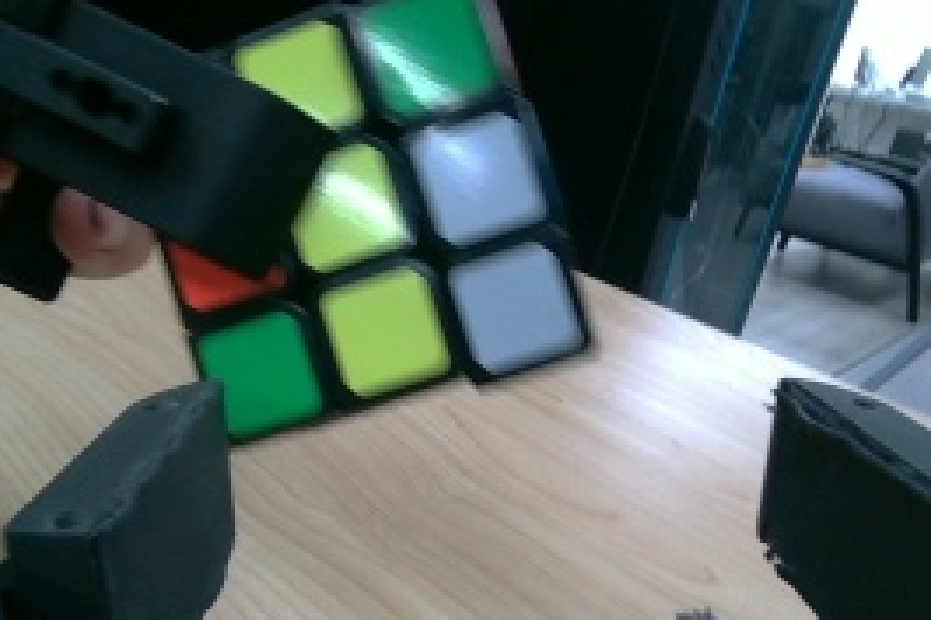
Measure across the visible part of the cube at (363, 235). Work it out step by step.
Real size ~ 4.6 cm
Endpoints: (307, 13), (404, 393)
Size in the image = sqrt((404 - 307)**2 + (393 - 13)**2) = 392 px
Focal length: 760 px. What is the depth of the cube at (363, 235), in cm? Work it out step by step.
Distance = focal length * real size / size in the image = 760 * 4.6 / 392 = 8.9 cm
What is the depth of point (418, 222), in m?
0.088
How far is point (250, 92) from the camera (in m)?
0.079
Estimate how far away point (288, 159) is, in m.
0.083
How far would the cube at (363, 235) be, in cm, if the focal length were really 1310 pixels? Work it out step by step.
Distance = focal length * real size / size in the image = 1310 * 4.6 / 392 = 15.4 cm
